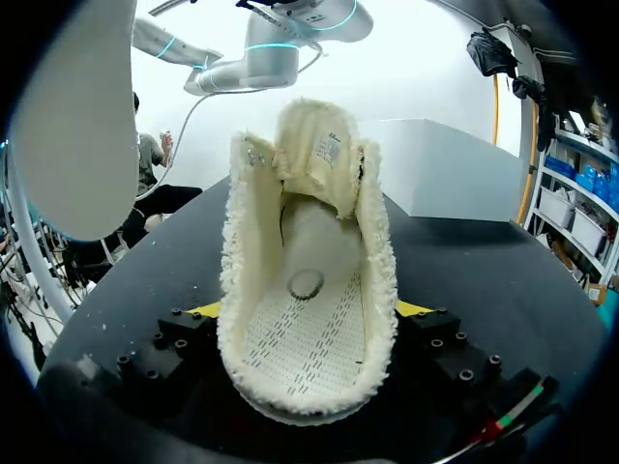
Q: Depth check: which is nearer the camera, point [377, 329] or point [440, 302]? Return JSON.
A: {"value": "point [377, 329]"}
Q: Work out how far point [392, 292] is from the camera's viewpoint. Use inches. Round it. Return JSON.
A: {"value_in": 3}
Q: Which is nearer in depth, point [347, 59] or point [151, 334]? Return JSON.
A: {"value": "point [151, 334]"}
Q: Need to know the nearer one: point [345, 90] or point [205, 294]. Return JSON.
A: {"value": "point [205, 294]"}
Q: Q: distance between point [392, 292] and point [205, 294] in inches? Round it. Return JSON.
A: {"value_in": 5}
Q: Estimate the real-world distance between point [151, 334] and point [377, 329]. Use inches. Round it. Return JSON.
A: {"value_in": 5}
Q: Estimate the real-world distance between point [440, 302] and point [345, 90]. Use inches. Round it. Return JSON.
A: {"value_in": 58}
